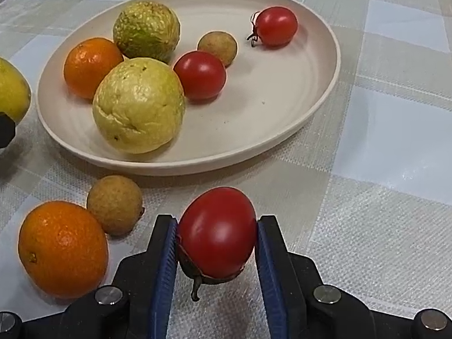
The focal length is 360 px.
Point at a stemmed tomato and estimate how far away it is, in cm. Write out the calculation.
Location: (276, 25)
Edge pixels: (251, 23), (297, 31)
Size in the image = √((297 - 251)² + (31 - 23)²) = 47 px
Actual size ≈ 3.3 cm
Distance = focal length × actual size / size in the image = 360 × 3.3 / 47 = 25.3 cm
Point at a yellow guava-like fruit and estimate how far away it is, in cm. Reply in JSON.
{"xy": [139, 105], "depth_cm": 16.5}
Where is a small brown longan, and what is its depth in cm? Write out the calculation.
Location: (116, 206)
Edge pixels: (99, 179), (134, 227)
Size in the image = √((134 - 99)² + (227 - 179)²) = 59 px
Actual size ≈ 2.7 cm
Distance = focal length × actual size / size in the image = 360 × 2.7 / 59 = 16.5 cm
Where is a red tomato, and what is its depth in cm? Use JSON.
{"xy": [217, 230], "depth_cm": 11.0}
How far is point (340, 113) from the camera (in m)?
0.21
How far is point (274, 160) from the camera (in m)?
0.19
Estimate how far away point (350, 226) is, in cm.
15.7
